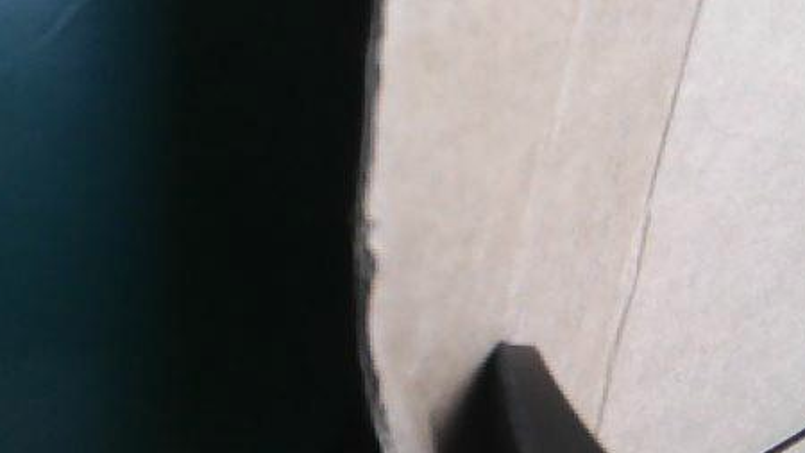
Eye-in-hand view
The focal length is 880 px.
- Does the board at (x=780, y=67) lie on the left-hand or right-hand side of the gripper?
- right
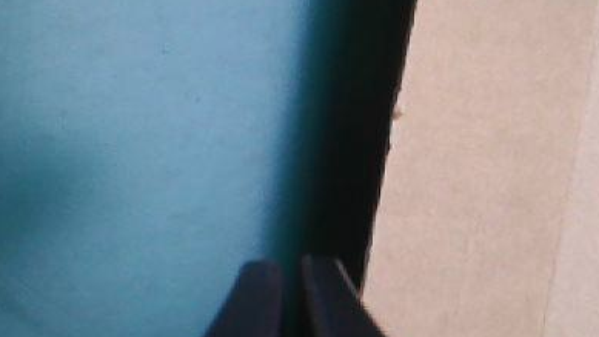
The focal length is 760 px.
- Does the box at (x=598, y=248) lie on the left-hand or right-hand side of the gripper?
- right
